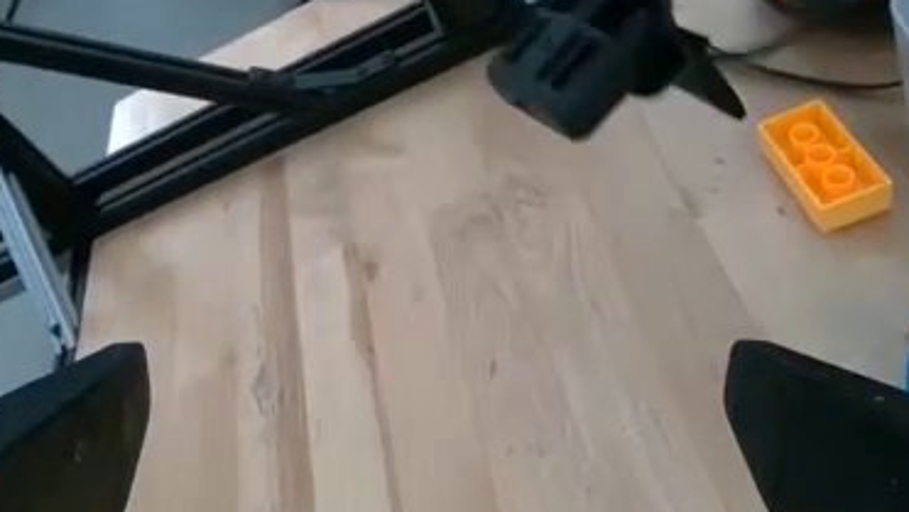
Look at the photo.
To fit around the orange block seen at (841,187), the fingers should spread 4.0 centimetres.
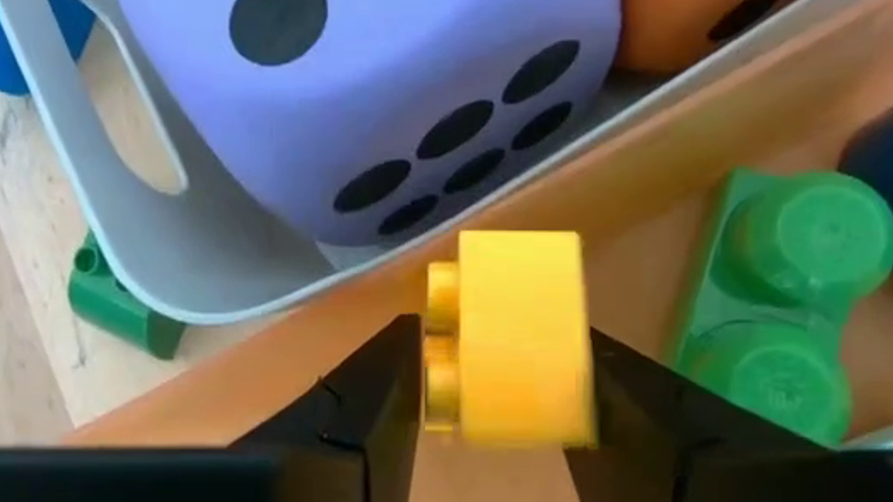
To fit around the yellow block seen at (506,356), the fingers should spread 2.5 centimetres.
